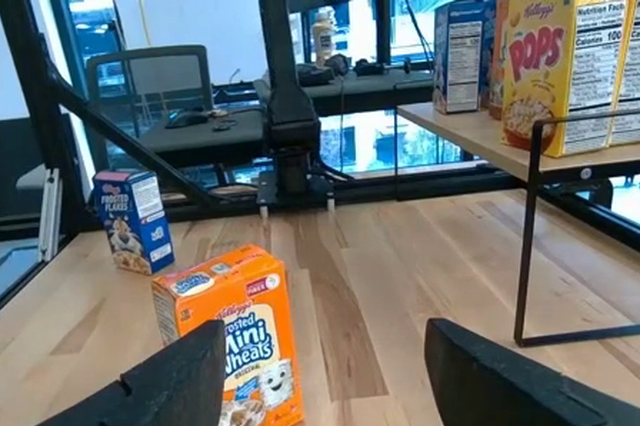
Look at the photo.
**gripper pushed 5 in where it points... still short of the orange box at x=229, y=290?**
yes

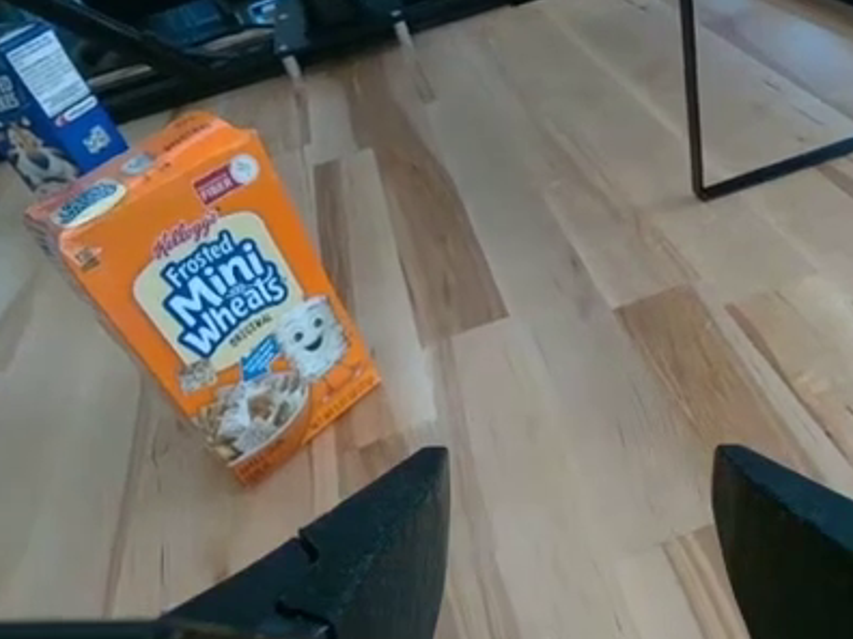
**gripper pushed 2 in where it points... still short of the orange box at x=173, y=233?**
yes

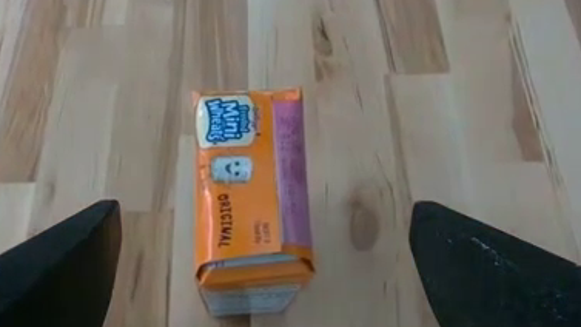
**gripper pushed 1 in where it points... still short of the orange box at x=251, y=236?**
yes

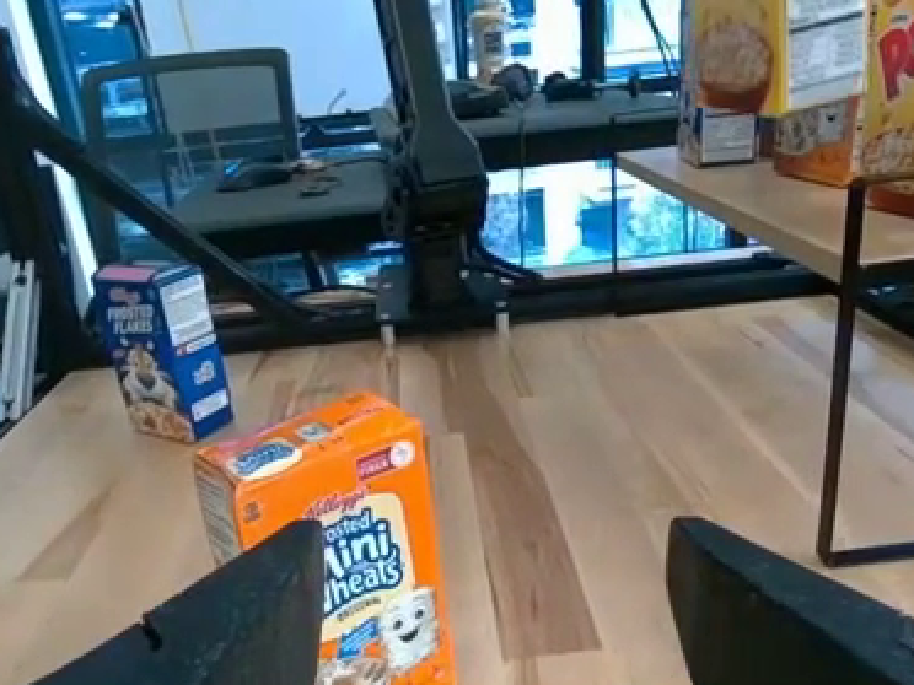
**gripper pushed 13 in where it points... still short of the orange box at x=330, y=470?**
no

